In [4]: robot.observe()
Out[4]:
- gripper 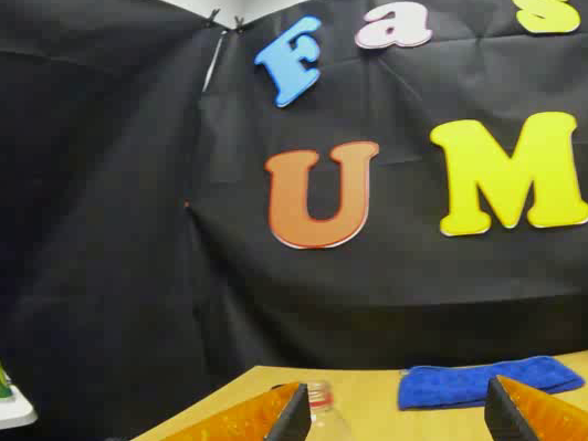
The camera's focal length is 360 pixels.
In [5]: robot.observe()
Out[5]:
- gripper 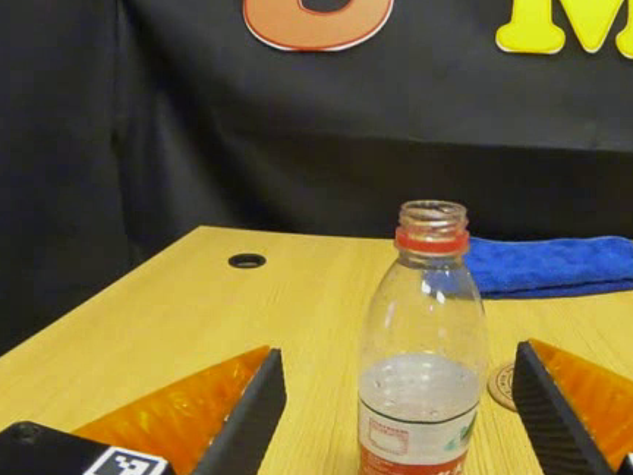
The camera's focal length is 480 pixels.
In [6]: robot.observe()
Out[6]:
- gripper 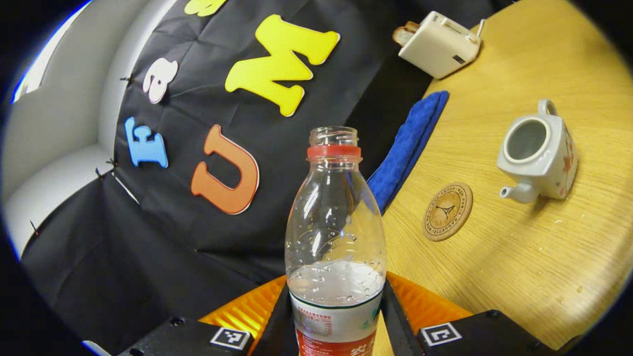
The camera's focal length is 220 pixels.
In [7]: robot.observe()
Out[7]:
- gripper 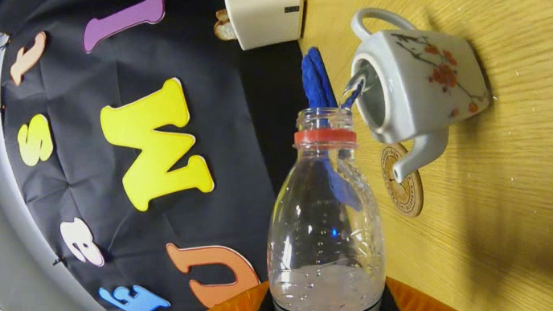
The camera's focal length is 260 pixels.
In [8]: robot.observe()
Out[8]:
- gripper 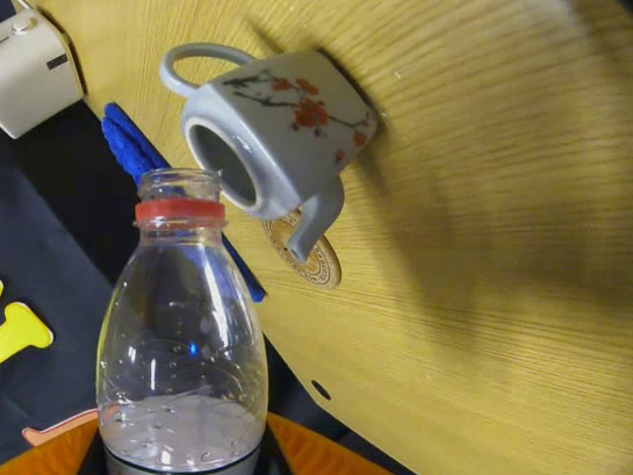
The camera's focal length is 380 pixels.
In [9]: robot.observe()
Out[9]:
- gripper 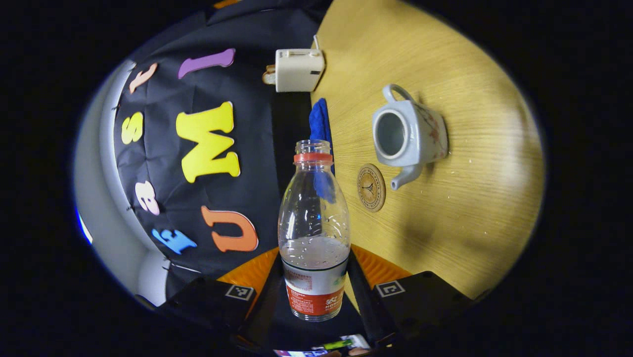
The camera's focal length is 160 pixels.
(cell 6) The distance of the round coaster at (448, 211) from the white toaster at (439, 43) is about 406 mm.
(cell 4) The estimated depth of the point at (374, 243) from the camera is 733 mm.
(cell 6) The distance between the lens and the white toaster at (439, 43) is 335 mm.
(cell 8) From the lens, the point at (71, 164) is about 503 mm away.
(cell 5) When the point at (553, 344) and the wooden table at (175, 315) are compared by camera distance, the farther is the wooden table at (175, 315).
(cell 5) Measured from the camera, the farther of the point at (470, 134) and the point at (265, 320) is the point at (470, 134).
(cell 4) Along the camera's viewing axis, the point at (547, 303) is 548 mm out.
